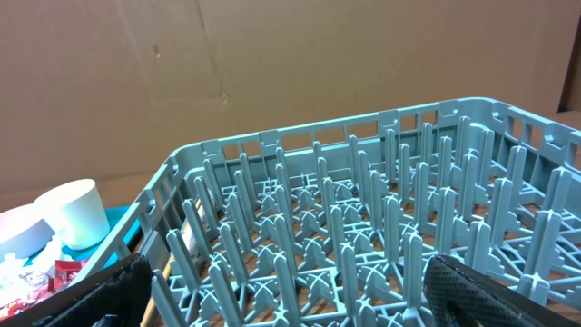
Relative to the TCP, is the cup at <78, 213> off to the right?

No

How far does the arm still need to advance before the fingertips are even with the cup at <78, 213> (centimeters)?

Roughly 25.7 cm ahead of the tips.

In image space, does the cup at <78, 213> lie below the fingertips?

No.

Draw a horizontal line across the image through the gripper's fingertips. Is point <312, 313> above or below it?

Point <312, 313> appears below the gripper's fingertips in the image.

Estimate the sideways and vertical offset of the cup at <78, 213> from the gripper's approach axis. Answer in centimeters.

It's 28.6 cm left and 15.7 cm down.

